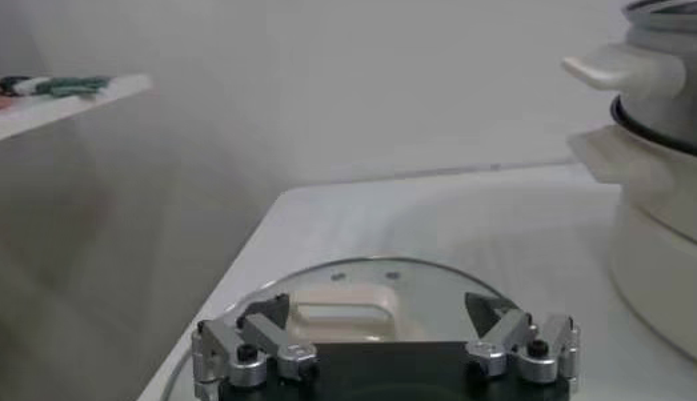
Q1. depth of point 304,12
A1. Roughly 59.1 cm

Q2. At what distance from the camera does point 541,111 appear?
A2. Roughly 59.1 cm

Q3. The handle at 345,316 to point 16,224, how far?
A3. Roughly 79.6 cm

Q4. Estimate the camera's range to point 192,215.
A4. Roughly 75.2 cm

